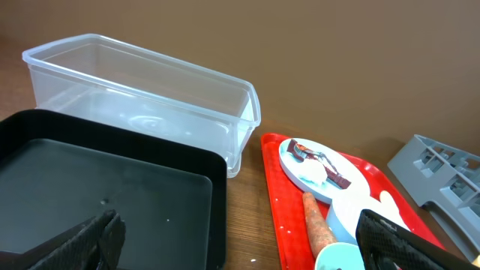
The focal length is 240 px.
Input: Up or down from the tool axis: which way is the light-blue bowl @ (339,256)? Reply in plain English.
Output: In the gripper frame, the vertical direction toward the light-blue bowl @ (339,256) is down.
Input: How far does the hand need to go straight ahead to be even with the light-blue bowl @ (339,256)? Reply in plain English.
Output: Depth-wise, along the approach, the light-blue bowl @ (339,256) lies in front of the fingers by 11.4 cm.
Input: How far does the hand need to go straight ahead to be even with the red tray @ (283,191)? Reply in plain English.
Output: Depth-wise, along the approach, the red tray @ (283,191) lies in front of the fingers by 24.6 cm.
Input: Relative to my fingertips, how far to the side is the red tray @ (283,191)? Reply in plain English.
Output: I need to move sideways to line up with the red tray @ (283,191), and the move is 7.1 cm to the right.
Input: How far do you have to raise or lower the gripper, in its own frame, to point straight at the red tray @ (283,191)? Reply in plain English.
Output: The TCP, moving up or down in the gripper's frame to center on the red tray @ (283,191), needs to go 18.4 cm down.
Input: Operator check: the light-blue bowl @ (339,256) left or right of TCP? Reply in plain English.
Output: In this image, the light-blue bowl @ (339,256) sits on the gripper's right.
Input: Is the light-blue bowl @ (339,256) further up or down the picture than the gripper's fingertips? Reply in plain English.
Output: The light-blue bowl @ (339,256) is further down in the picture.
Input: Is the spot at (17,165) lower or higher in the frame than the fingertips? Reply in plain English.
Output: In the frame, the spot at (17,165) appears higher than the fingertips.
